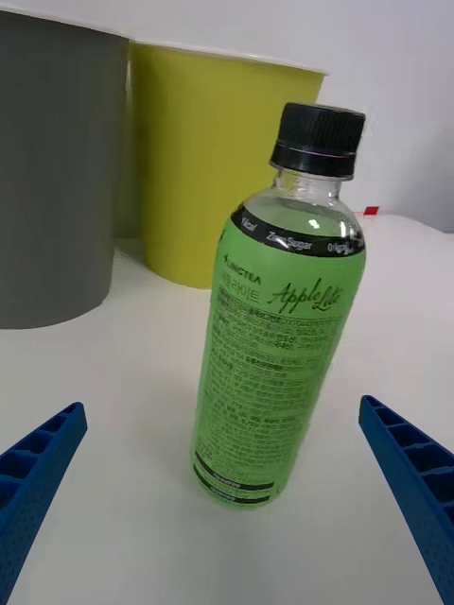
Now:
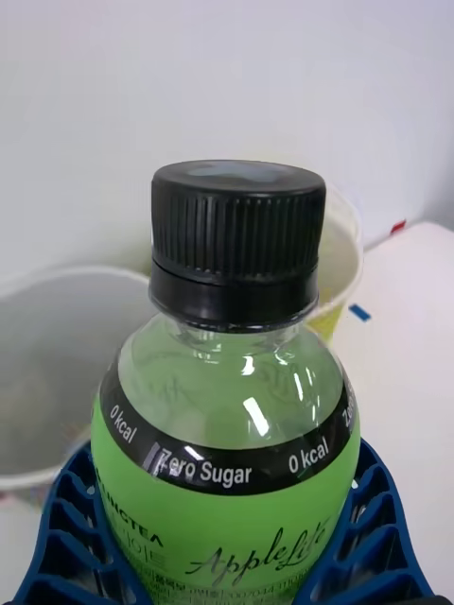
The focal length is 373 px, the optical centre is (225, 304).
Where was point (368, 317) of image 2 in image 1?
hidden
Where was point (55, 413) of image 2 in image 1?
out of view
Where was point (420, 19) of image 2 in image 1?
out of view
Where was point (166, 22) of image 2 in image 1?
out of view
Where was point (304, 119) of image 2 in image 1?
[298, 17]
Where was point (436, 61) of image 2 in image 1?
[421, 30]
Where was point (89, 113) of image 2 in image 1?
out of view
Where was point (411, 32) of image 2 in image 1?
out of view
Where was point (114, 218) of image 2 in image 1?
[102, 9]
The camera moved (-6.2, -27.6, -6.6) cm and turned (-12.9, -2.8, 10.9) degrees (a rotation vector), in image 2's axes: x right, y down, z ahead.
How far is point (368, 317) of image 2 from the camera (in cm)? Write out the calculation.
Match in image 1: hidden, so can't triangulate
Estimated depth ≈ 61.8 cm
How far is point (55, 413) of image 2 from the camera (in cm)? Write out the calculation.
Match in image 1: out of view, so can't triangulate
Estimated depth ≈ 42.6 cm
